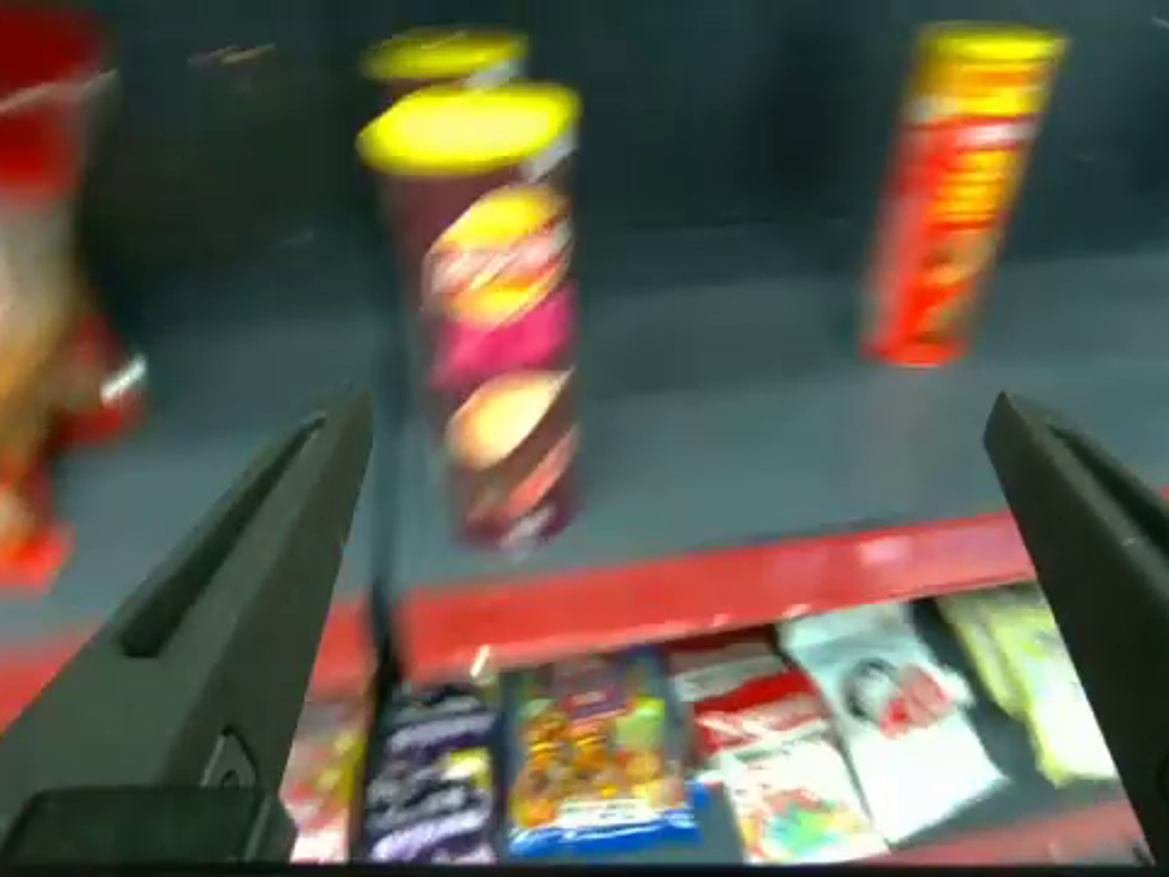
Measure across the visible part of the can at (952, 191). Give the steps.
Actual span ≈ 7.4 cm
Opposite edges: (893, 172), (1006, 209)
Span in pixels = √((1006 − 893)² + (209 − 172)²) = 119 px
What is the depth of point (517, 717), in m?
0.76
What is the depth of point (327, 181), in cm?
56.3
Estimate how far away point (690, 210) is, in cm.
62.5
